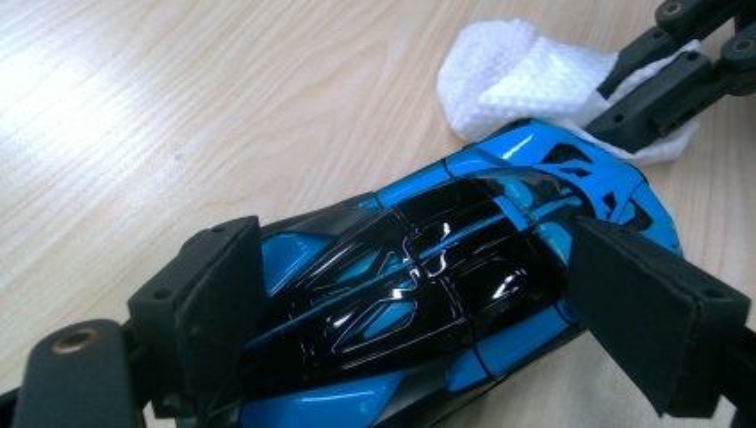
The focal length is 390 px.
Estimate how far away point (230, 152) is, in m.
0.159
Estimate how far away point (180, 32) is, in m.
0.203
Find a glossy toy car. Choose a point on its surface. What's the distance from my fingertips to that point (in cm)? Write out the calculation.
Where the fingertips would meet: pixel (411, 239), depth ≈ 11.4 cm
Glossy toy car: pixel (412, 271), depth ≈ 9.4 cm
Forward = object depth − fingertip depth = 9.4 − 11.4 = -2.0 cm
Right of the fingertips ≈ -0.1 cm
Down from the fingertips ≈ 0.7 cm
Total distance = √(forward² + right² + down²) = √((-2.0)² + (-0.1)² + 0.7²) = 2.1 cm
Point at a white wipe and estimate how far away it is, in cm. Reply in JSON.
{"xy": [516, 75], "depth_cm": 13.8}
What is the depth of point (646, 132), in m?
0.135
